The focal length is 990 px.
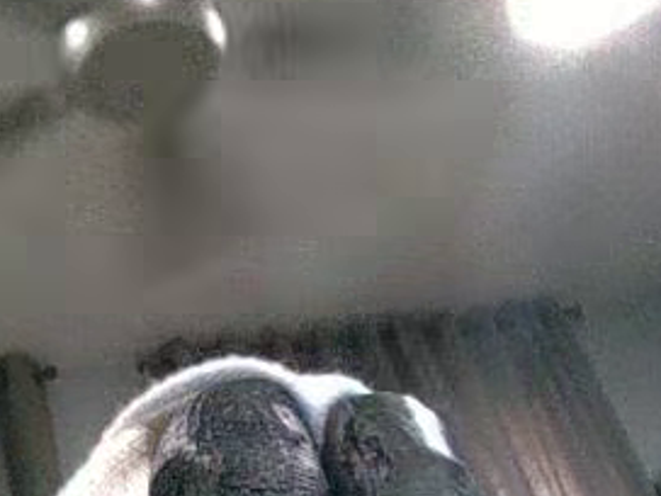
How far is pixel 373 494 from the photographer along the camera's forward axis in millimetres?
74

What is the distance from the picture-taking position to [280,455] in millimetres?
76

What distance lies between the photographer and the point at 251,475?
7.2 centimetres

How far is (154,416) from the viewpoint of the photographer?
98mm

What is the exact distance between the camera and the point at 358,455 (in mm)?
80
